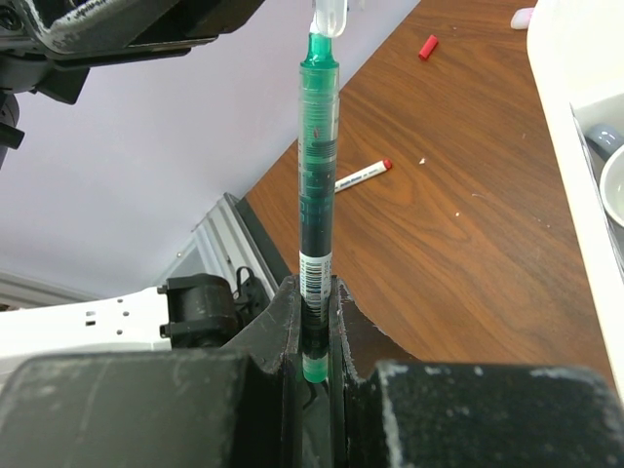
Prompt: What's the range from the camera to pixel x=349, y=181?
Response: 50.2 centimetres

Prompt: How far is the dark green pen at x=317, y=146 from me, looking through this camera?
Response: 9.3 centimetres

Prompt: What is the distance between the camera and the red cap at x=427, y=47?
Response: 50.8 centimetres

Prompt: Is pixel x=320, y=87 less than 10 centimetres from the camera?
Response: yes

